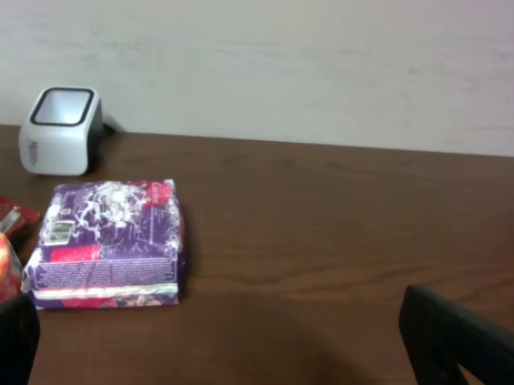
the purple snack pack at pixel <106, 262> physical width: 4in.
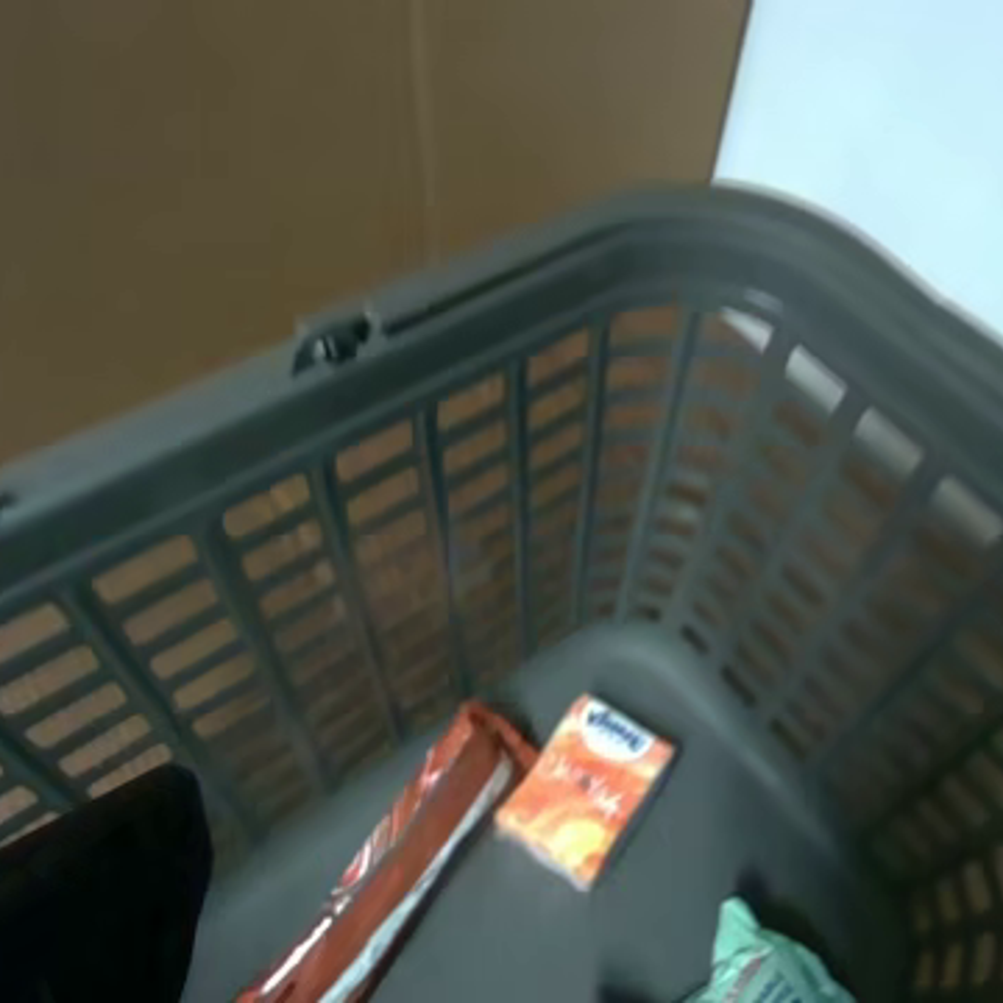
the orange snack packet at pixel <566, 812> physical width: 2in.
